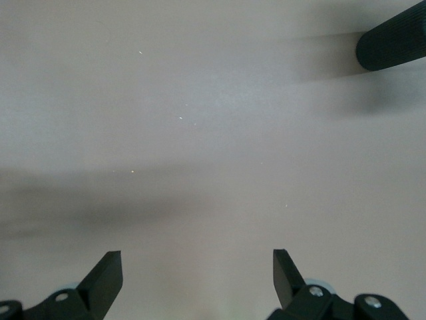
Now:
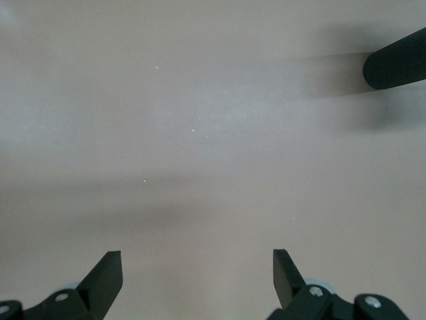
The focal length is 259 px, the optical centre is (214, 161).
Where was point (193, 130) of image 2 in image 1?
[180, 117]
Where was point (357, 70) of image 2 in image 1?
[350, 51]
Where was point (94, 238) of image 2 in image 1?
[83, 232]
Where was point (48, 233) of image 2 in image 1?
[35, 228]
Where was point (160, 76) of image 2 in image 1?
[144, 61]
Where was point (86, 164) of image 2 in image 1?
[70, 156]
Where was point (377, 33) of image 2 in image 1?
[370, 10]
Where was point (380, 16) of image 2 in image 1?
out of view
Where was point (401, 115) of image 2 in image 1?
[395, 96]
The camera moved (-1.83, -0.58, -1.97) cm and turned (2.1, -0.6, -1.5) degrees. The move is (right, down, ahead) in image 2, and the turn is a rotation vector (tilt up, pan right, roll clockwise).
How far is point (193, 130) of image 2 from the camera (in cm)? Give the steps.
Match in image 1: (180, 117)
Lens distortion: small
Without the rotation = (180, 117) rotated by (-2.1, 0.6, 1.5) degrees = (184, 126)
Shift in x = 184 − 193 = -9 px, too small to triangulate
Estimated depth ≈ 62.9 cm
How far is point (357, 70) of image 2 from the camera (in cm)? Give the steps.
Match in image 1: (350, 51)
Lens distortion: small
Without the rotation = (350, 51) rotated by (-2.1, 0.6, 1.5) degrees = (354, 65)
Shift in y = 65 − 70 = -5 px, too small to triangulate
Estimated depth ≈ 63.2 cm
